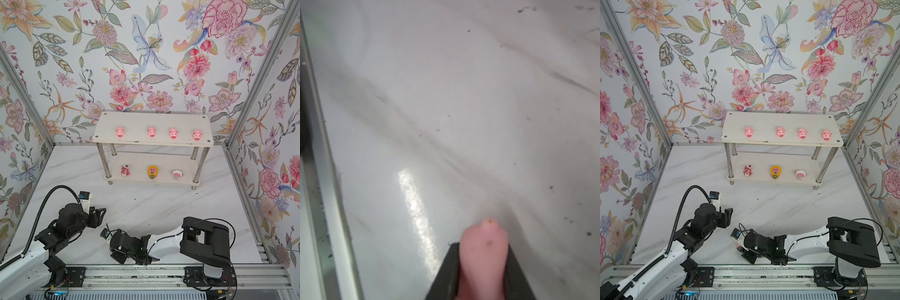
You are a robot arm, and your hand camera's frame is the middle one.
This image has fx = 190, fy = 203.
[request] What's the distance to the pink pig at (x=484, y=266) from the camera position in mm? Leave out the unit.
[reply] 76
[request] Could you tell me how far to the left or right the pink pig at (x=484, y=266) is from the fingers in mm?
[reply] 3 to the right
